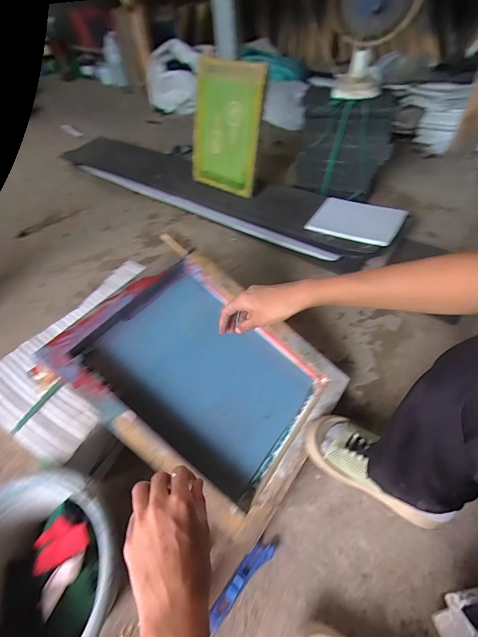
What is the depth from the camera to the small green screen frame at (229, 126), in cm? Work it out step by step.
Opposite edges: (233, 60), (218, 189)
Real span parallel to the image plane ≈ 45.2 cm
Span in the image = √((233 - 218)² + (189 - 60)²) = 130 px
Focal length ≈ 320 px
Depth = focal length × real span / span in the image = 320 × 45.2 / 130 = 111.3 cm
